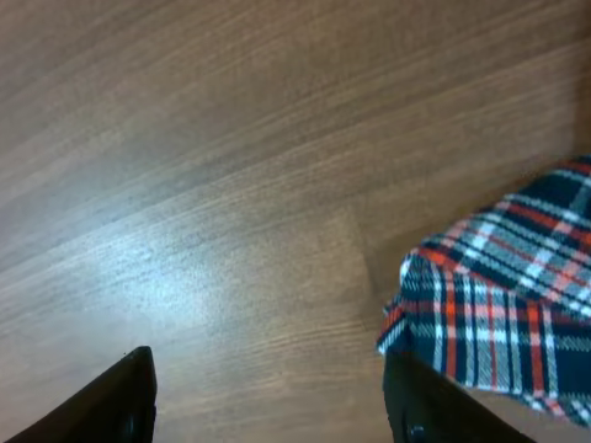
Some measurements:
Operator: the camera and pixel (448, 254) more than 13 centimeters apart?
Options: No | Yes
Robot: Yes
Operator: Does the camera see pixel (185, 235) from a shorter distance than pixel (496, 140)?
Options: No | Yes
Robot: No
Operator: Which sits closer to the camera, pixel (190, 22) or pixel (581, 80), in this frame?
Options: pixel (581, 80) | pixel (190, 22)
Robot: pixel (581, 80)
